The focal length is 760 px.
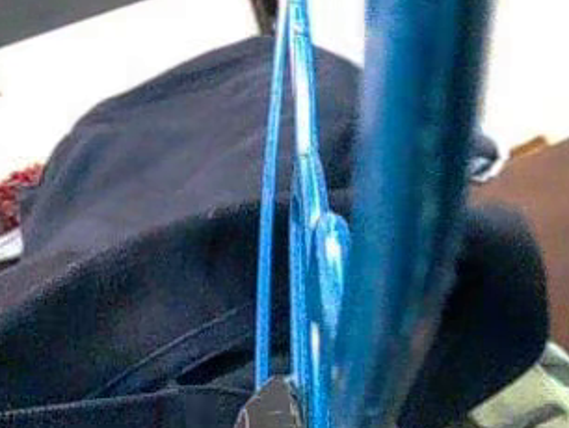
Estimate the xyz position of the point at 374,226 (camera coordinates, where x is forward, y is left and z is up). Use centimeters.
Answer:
(5.0, -0.6, -0.1)

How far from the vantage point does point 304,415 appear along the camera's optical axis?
0.291 feet

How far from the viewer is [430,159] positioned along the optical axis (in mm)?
42

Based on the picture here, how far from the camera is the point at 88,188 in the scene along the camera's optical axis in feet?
1.296

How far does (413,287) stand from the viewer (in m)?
0.057

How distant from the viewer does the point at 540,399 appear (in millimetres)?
398

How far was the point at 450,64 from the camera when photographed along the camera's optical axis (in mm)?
39

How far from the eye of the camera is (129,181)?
1.258 feet

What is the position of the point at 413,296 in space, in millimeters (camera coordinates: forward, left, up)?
(58, -10, -6)

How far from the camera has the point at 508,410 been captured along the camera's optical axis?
395 millimetres

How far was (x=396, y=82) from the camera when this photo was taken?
41 millimetres
